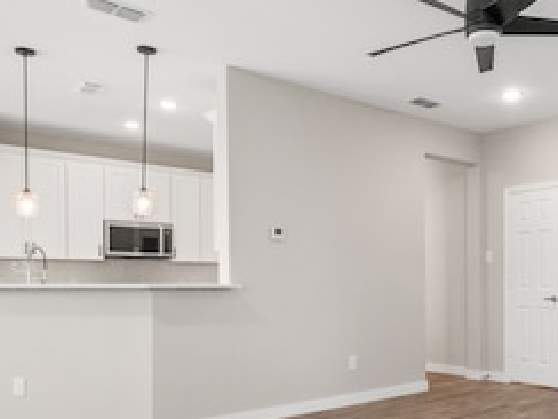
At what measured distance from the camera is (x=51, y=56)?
5.15m

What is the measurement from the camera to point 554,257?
5.78 m

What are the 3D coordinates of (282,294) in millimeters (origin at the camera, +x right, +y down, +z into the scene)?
(73, 750, 5148)

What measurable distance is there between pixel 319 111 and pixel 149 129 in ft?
8.16

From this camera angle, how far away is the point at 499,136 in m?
6.55

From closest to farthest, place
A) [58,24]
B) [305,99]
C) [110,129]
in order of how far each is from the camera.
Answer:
[58,24] < [305,99] < [110,129]

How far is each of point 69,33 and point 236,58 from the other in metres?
1.13

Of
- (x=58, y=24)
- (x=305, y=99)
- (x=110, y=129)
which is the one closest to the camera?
(x=58, y=24)

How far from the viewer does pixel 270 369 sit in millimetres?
4988

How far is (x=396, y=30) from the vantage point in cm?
409

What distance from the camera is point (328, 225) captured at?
548 centimetres

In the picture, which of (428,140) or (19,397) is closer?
(19,397)

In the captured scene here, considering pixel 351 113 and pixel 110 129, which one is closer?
pixel 351 113

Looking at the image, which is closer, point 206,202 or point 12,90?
point 12,90

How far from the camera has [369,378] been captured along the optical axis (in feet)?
18.1

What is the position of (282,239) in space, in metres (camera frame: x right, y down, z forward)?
(0.08, 0.28, 5.20)

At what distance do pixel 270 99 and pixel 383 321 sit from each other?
7.61ft

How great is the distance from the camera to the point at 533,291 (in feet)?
19.6

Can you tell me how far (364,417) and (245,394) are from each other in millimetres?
1012

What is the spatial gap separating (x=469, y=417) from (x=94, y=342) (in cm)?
300

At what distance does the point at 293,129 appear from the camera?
5.37m

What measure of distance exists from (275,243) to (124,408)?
1.74m

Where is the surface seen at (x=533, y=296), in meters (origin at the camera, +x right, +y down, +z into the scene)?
(2.80, 0.94, 5.98)
